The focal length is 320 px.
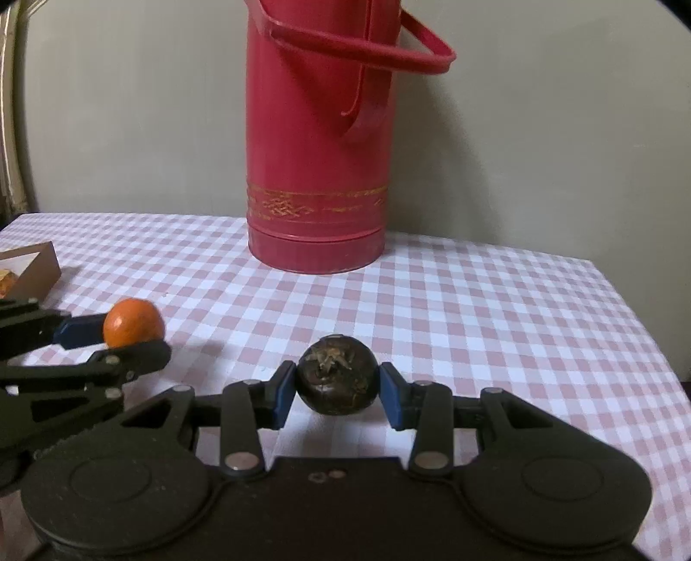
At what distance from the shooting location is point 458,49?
28.3cm

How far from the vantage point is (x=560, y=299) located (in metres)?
0.291

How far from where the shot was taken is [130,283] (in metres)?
0.278

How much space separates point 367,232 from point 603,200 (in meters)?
0.365

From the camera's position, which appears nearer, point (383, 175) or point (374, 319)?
point (374, 319)

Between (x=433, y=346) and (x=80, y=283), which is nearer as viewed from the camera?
(x=433, y=346)

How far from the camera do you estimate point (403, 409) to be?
0.096 meters

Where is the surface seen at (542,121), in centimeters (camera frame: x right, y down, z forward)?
(26.1, -21.9, 30.5)

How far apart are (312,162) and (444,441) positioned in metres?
0.241

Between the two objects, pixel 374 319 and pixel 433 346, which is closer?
pixel 433 346

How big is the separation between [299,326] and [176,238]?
0.229 m

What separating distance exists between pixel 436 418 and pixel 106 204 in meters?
0.657

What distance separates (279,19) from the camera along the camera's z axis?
0.182 meters

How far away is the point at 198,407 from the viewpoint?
85 mm

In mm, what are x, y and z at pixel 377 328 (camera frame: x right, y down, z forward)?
(31, 28, 246)

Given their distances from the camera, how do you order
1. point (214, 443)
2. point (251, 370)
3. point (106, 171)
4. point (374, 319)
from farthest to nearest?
1. point (106, 171)
2. point (374, 319)
3. point (251, 370)
4. point (214, 443)

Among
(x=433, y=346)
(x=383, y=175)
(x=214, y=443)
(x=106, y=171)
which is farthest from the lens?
(x=106, y=171)

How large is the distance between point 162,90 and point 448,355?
51.3cm

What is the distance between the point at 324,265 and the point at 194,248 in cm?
15.8

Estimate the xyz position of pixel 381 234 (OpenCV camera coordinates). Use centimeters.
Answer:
(4.5, -6.0, 33.1)

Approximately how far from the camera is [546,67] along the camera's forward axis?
0.865ft

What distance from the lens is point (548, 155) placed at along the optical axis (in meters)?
0.327

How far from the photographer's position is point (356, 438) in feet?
0.549
